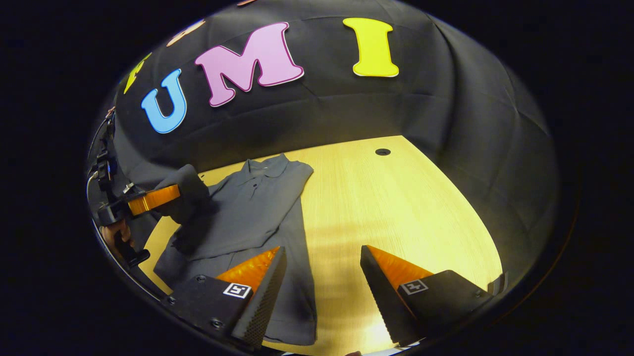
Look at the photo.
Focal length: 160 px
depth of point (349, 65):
14.5 inches
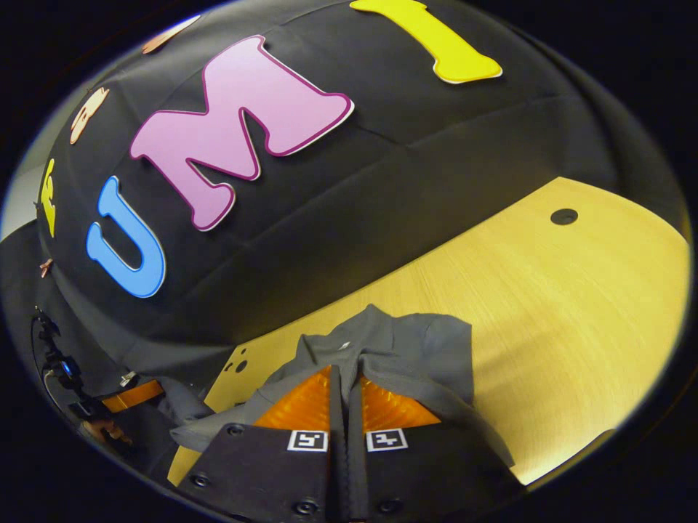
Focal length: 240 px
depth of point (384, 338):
13.1 inches
